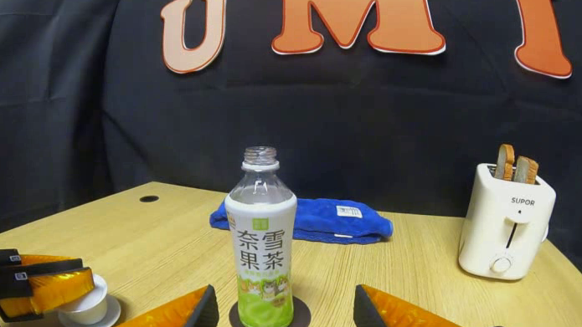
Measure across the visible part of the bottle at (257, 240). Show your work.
Actual size ≈ 4.5 cm
Edges: (232, 240), (292, 240)
Size in the image = 292 - 232 = 60 px
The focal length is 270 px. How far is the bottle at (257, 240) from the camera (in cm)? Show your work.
Depth = focal length * actual size / size in the image = 270 * 4.5 / 60 = 20.2 cm
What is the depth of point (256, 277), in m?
0.197
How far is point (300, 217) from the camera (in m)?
0.431
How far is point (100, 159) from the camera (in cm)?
80.4
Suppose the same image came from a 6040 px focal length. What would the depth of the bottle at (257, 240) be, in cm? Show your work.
Depth = focal length * actual size / size in the image = 6040 * 4.5 / 60 = 453.0 cm
